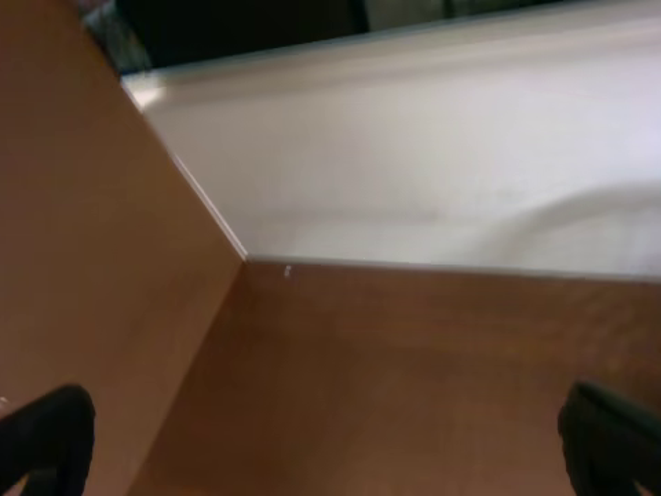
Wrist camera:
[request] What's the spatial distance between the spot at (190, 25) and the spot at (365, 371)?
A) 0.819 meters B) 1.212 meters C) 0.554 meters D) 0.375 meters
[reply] C
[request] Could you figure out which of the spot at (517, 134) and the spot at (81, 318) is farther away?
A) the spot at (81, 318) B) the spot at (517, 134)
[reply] A
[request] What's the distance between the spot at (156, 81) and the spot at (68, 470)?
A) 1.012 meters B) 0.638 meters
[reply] B
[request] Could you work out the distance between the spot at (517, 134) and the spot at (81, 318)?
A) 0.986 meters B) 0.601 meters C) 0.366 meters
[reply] B
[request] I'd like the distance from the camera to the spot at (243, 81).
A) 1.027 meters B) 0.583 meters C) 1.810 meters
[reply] B
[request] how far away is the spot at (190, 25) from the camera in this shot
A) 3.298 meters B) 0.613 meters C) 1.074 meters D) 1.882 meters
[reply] B
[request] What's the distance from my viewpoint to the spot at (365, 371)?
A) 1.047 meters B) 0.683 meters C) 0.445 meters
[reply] B
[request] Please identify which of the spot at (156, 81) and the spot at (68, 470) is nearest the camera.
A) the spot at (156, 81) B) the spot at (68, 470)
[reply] B
